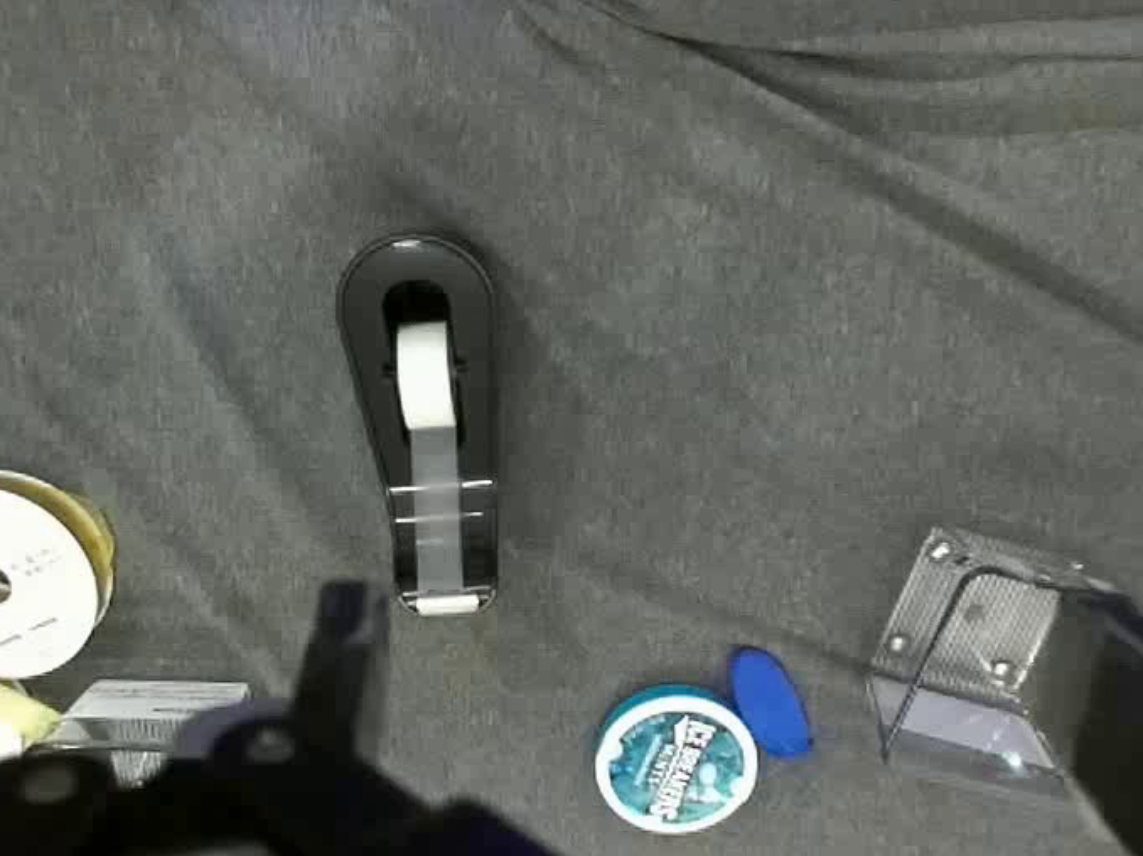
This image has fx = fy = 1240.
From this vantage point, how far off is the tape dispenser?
That's 20.1 inches.
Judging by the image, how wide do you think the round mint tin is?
Around 3.1 inches across.
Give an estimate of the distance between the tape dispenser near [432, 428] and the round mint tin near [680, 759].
~8.4 inches
